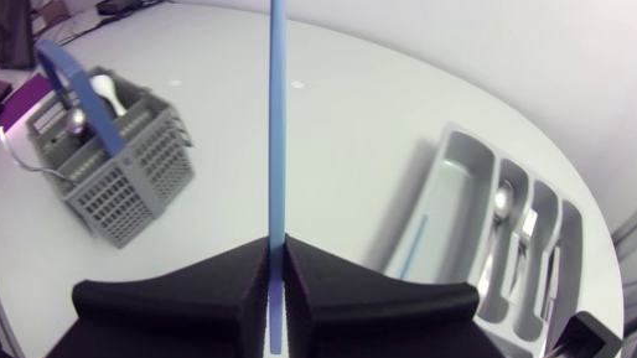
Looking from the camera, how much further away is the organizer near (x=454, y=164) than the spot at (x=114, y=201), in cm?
16.2 cm, approximately.
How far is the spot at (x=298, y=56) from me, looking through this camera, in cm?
54.1 cm, roughly.
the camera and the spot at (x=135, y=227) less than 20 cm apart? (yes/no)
No
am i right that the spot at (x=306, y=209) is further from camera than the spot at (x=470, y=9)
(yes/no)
No
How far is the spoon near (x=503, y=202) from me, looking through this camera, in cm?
Approximately 33.2 cm.
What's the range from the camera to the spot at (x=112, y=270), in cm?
Roughly 25.1 cm.
